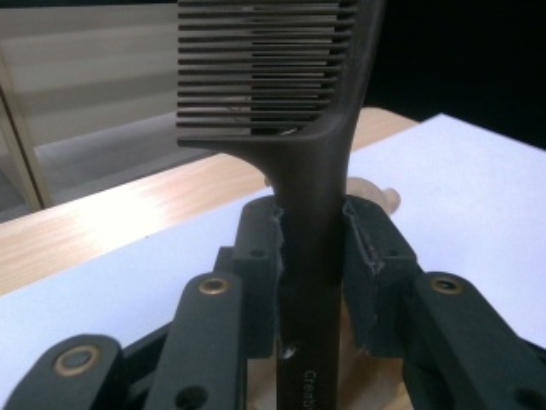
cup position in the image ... can't see any cup
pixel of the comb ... column 313, row 128
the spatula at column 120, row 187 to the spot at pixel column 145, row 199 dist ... not in view
